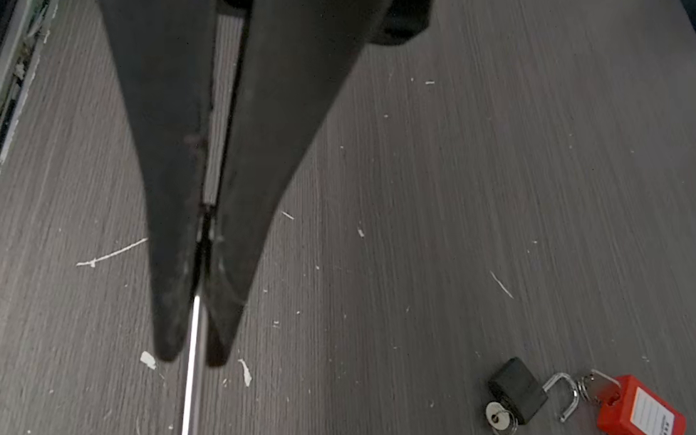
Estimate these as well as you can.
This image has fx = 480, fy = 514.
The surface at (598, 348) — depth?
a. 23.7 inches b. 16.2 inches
b
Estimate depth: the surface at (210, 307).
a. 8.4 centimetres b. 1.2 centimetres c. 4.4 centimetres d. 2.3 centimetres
a
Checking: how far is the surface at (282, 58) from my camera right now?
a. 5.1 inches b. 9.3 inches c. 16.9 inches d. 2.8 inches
d
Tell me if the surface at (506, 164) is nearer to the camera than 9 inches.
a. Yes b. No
b
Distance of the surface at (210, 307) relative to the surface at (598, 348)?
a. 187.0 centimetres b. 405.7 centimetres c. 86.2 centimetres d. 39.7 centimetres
d
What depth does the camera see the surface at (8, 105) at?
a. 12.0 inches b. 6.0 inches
a
